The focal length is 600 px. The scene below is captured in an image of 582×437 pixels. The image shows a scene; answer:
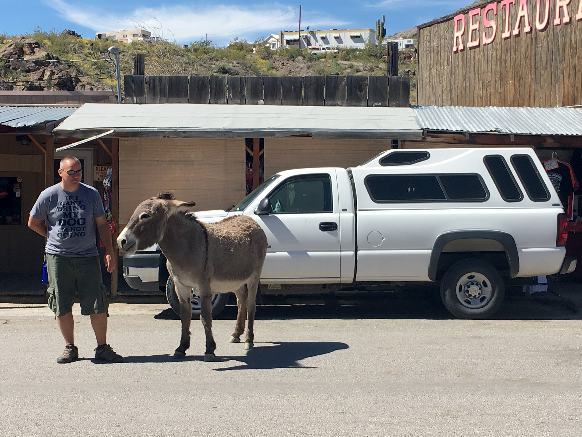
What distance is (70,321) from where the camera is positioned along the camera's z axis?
245 inches

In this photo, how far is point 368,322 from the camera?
8321 mm

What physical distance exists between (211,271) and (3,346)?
2762mm

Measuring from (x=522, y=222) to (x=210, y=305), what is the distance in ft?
15.2

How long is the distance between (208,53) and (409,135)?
33.8 metres

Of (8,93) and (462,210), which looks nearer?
(462,210)

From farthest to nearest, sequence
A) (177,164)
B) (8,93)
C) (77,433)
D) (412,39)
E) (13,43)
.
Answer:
(412,39), (13,43), (8,93), (177,164), (77,433)

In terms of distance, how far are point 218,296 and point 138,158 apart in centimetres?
362

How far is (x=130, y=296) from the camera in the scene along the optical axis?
1035 centimetres

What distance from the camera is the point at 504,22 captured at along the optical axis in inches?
648

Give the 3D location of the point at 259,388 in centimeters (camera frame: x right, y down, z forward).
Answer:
(-28, 152, 536)

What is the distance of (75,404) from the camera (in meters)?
4.91

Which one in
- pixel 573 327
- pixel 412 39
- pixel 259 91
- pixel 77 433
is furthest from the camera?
pixel 412 39

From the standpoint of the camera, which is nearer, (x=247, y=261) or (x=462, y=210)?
(x=247, y=261)

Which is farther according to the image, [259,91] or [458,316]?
[259,91]

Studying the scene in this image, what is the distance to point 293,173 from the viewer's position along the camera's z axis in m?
8.58

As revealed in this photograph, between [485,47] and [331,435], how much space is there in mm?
15423

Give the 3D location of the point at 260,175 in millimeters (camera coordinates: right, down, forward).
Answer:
(-552, -776, 10833)

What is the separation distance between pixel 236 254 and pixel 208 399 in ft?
6.36

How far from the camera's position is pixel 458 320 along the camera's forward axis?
8469 mm

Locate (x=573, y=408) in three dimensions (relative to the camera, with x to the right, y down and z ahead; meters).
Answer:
(2.27, 1.53, 4.86)

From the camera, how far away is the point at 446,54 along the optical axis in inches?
750

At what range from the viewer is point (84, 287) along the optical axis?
239 inches
